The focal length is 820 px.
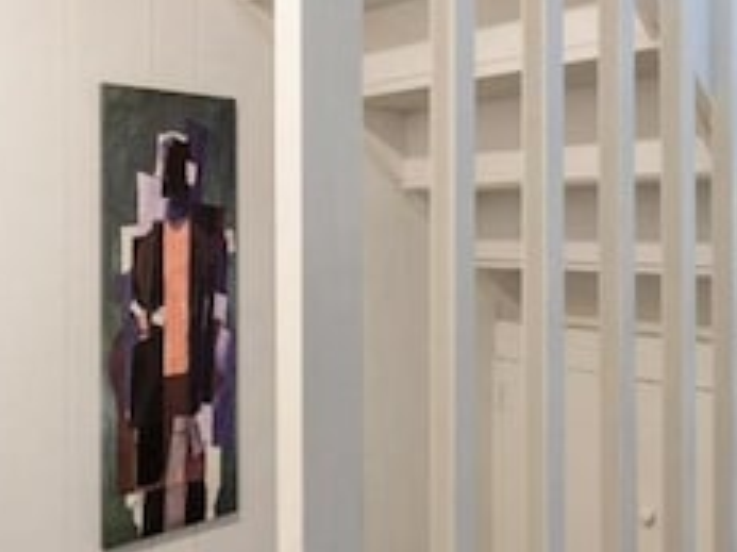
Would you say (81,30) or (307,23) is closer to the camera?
(307,23)

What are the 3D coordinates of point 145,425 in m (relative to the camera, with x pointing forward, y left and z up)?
(1.81, 0.48, -0.31)

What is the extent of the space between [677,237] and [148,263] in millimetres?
1156

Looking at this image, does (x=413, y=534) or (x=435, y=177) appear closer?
(x=435, y=177)

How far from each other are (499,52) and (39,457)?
4.02ft

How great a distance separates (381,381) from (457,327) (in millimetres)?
1537

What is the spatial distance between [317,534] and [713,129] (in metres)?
0.83

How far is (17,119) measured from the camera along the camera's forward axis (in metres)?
1.59

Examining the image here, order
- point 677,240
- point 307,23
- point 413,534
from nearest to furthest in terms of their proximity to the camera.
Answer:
point 307,23, point 677,240, point 413,534

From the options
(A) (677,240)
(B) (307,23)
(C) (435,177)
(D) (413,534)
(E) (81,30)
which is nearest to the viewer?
(B) (307,23)

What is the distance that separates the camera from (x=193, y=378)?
1877 mm

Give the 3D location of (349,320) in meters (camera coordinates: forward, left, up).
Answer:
(0.67, 0.01, -0.03)

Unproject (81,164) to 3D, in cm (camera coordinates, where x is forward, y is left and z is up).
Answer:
(168, 58, 23)

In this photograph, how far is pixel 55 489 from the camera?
1692mm

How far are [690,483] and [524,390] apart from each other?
13.7 inches

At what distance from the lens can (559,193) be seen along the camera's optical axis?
806mm

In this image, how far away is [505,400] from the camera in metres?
2.55

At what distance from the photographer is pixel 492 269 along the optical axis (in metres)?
2.44

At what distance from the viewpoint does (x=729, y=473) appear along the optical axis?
45.5 inches

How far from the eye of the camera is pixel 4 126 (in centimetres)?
157

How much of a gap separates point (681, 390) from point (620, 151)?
0.33m

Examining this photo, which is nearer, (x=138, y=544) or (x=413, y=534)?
(x=138, y=544)

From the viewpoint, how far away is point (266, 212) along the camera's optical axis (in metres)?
1.99
